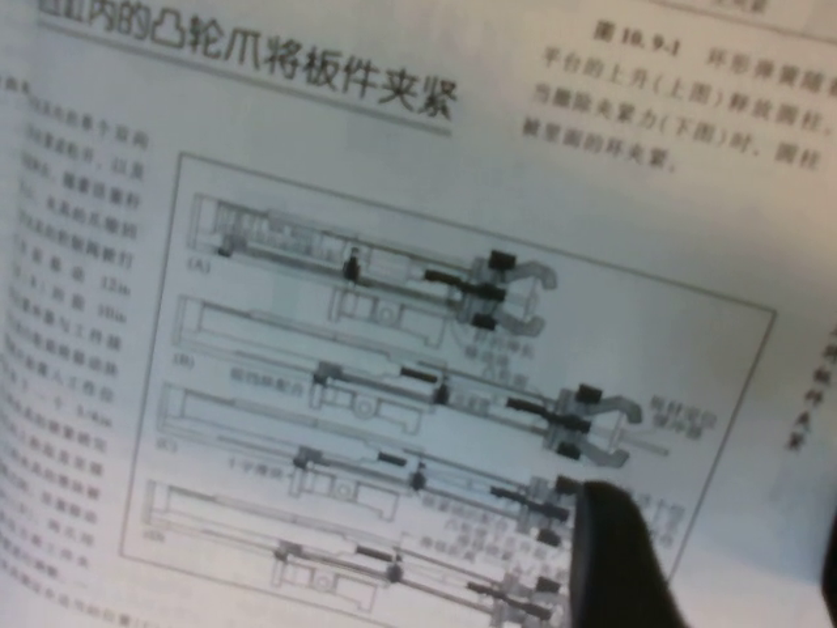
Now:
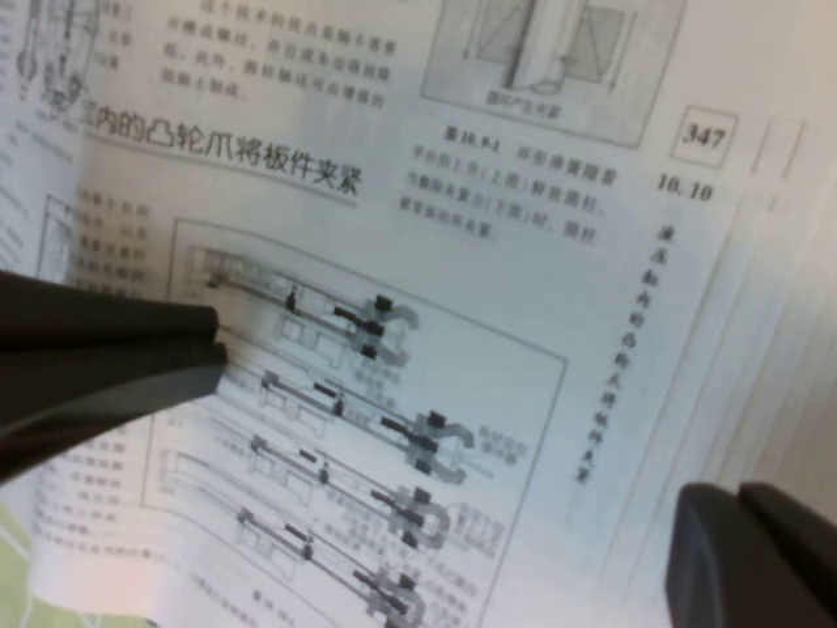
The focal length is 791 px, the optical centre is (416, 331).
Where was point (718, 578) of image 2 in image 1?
on the gripper
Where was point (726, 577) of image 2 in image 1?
on the gripper
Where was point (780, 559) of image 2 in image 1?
on the gripper
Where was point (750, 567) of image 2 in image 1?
on the gripper
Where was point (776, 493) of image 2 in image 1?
on the gripper
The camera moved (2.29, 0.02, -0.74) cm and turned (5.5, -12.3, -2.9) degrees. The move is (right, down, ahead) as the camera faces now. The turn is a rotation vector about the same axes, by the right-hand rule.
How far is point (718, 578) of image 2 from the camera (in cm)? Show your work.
In image 1: it moves with the camera, so can't triangulate
Estimated depth ~ 9.1 cm
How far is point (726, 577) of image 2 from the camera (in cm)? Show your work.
In image 1: it moves with the camera, so can't triangulate
Estimated depth ~ 9.0 cm
